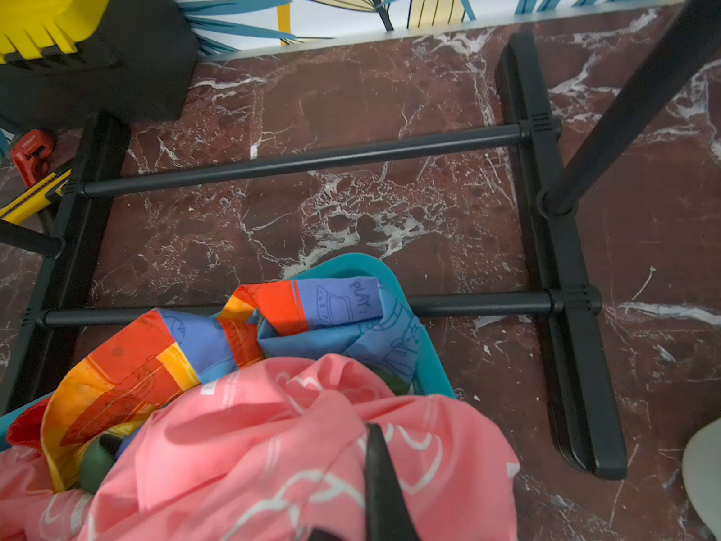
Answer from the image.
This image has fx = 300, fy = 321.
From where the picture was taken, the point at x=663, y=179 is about 0.286 metres away.
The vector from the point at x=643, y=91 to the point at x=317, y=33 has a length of 0.437 metres.
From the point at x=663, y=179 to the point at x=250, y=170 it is 0.419 metres.
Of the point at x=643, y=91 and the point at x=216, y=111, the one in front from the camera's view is the point at x=643, y=91.
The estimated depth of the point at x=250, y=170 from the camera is 0.348 metres.
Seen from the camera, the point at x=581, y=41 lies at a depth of 0.345 metres.
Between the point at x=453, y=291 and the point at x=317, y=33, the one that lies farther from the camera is the point at x=317, y=33.
